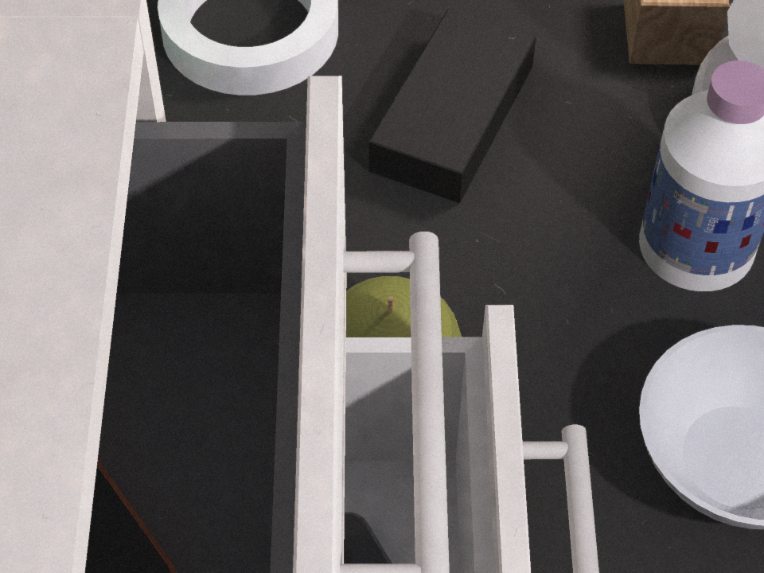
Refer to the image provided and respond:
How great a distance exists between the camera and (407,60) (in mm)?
941

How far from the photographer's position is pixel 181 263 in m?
0.626

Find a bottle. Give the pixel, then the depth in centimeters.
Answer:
(709, 184), 77.3 centimeters

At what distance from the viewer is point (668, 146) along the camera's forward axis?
784 mm

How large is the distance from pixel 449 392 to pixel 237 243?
143 millimetres

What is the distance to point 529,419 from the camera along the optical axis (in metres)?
0.797

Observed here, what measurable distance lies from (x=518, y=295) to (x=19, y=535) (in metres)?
0.455

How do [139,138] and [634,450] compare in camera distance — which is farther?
[634,450]

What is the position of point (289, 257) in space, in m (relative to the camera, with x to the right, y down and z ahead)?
(-0.032, -0.010, 0.533)

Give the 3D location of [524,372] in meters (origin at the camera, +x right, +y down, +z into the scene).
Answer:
(0.074, 0.045, 0.814)

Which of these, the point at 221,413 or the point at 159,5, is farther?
the point at 159,5

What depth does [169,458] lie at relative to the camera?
598 millimetres

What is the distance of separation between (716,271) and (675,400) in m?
0.084

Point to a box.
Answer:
(452, 105)

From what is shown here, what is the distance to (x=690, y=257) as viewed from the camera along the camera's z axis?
822 mm

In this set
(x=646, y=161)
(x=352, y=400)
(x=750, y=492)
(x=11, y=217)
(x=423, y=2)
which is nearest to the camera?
(x=11, y=217)

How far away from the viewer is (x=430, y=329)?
21.84 inches

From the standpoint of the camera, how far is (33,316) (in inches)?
18.40

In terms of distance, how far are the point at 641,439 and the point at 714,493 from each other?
4.6cm
